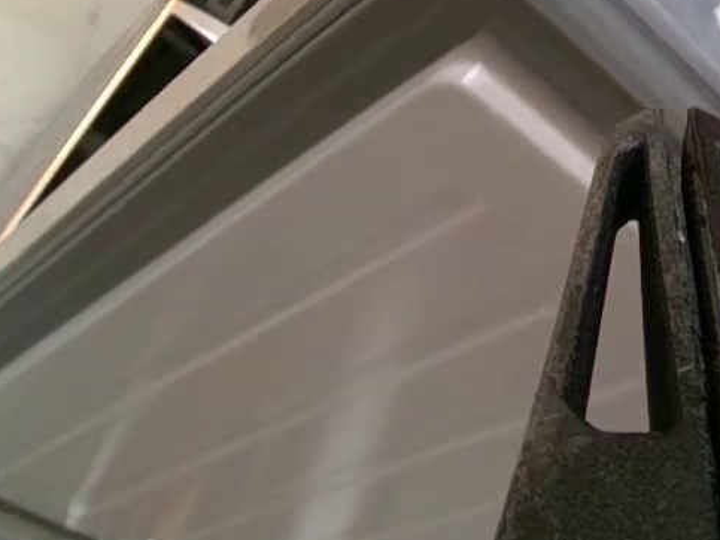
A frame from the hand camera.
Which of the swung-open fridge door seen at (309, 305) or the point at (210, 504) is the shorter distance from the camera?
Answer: swung-open fridge door seen at (309, 305)
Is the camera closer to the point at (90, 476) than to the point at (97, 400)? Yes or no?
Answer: no
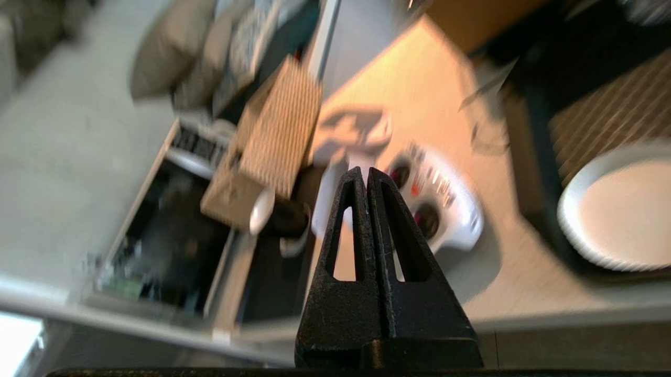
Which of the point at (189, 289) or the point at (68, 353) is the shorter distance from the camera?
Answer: point at (68, 353)
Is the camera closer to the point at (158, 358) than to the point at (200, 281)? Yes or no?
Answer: yes
